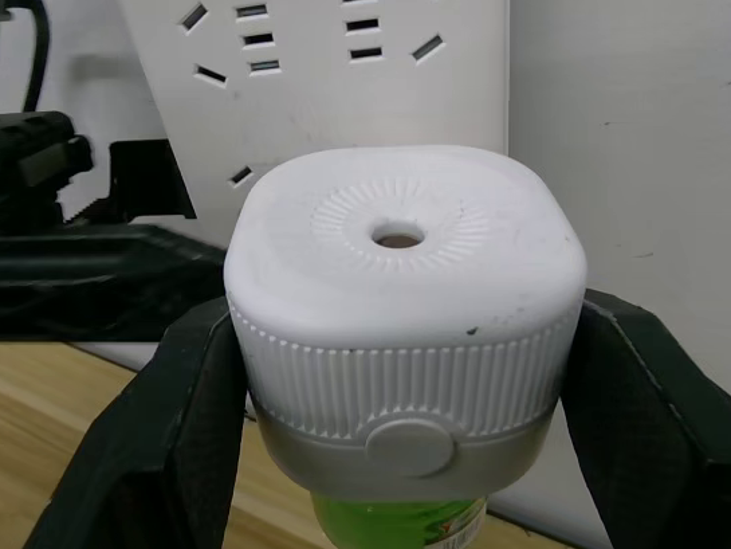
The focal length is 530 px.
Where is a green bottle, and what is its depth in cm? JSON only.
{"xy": [400, 520], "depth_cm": 9.7}
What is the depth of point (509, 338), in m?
0.070
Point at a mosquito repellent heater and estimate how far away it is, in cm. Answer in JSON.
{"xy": [403, 285], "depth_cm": 7.2}
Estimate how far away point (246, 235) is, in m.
0.084
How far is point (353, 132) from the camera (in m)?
0.122
